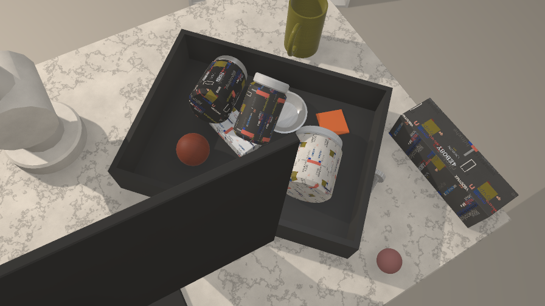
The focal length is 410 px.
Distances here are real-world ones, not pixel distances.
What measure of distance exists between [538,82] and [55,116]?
1.997m

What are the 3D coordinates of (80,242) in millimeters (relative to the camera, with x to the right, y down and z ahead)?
(-123, 58, 265)

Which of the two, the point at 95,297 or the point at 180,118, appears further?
the point at 180,118

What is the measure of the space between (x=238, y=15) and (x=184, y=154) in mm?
364

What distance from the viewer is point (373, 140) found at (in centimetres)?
71.6

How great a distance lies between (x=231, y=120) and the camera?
0.745 m

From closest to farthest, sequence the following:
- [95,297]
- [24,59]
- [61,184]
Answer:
[95,297], [24,59], [61,184]

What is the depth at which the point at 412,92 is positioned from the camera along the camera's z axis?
181.0 centimetres

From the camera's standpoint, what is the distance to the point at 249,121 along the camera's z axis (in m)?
0.642

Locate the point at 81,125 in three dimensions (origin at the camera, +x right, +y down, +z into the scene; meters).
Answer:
(-0.332, -0.047, 0.719)

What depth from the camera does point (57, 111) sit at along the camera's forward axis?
722mm

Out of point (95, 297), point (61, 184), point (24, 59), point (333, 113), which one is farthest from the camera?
point (333, 113)

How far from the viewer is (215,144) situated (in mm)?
748

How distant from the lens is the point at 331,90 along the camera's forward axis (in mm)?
777

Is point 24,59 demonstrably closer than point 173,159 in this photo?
Yes

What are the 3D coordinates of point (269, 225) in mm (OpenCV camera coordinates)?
(-3, 87, 496)

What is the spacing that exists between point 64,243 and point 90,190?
0.474 meters

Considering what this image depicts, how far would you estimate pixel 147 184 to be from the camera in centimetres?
63.6

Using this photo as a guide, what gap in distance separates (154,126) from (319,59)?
0.354 metres

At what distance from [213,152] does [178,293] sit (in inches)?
9.68

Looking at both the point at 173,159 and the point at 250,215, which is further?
the point at 173,159

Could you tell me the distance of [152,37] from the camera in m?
0.844

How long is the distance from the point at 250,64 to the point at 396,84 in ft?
0.972
